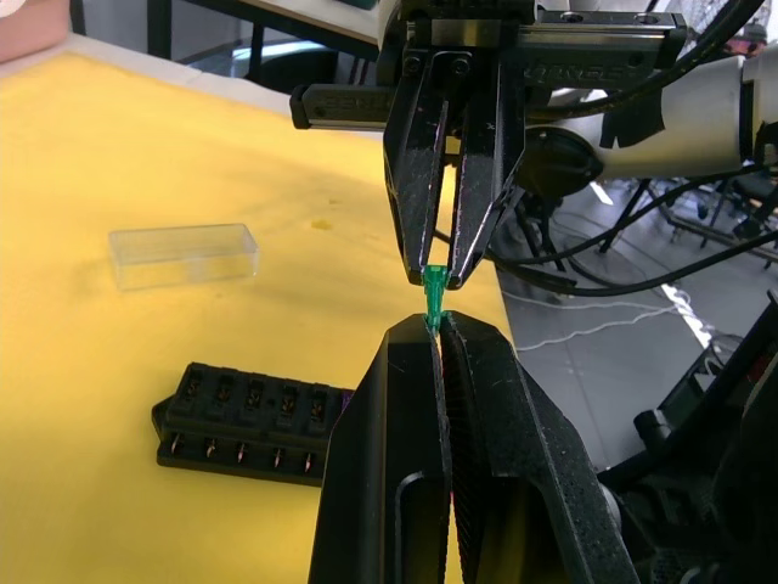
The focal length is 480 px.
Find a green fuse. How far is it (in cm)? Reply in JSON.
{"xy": [435, 274], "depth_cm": 10.4}
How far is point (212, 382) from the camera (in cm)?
23.3
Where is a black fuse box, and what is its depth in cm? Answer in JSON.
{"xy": [231, 422], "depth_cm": 22.0}
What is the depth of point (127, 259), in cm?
30.2
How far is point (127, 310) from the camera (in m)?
0.290
